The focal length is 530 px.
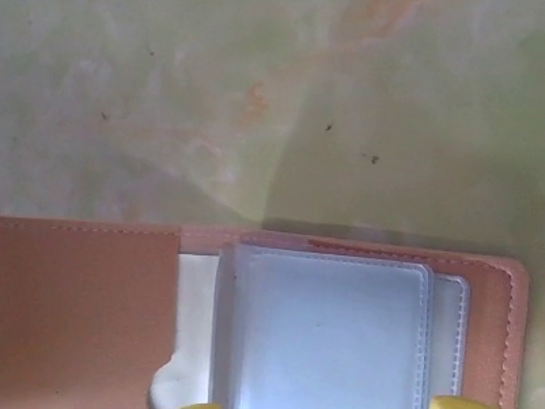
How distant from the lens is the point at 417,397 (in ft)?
0.43

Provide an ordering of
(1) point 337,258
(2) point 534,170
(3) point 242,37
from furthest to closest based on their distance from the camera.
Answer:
(3) point 242,37 → (1) point 337,258 → (2) point 534,170

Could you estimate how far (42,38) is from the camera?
0.22 meters

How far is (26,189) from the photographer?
0.22 m

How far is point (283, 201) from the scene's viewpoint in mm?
159

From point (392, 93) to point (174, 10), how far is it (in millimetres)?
84

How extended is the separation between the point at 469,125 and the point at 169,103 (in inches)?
3.95

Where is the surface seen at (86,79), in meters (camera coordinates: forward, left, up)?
(0.205, 0.069, 0.047)

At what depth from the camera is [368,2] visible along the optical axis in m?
0.14

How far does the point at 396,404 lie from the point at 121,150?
0.13 m

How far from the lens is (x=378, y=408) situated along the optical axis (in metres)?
0.14

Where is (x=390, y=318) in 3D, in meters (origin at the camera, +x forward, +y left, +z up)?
(0.134, -0.031, -0.030)

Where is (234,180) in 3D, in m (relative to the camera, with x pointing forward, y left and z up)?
(0.169, 0.012, 0.008)

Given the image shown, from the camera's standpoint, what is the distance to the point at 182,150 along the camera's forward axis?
180 mm

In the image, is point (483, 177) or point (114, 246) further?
point (114, 246)

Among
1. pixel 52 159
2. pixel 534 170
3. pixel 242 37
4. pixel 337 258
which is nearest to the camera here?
pixel 534 170

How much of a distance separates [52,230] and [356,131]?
9.5cm

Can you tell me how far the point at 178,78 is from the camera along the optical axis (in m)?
0.18

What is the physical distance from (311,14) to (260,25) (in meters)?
0.02

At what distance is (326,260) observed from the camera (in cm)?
14.4

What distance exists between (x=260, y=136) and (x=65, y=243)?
0.07 m

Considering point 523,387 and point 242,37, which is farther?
point 242,37

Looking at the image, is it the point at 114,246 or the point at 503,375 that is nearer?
the point at 503,375
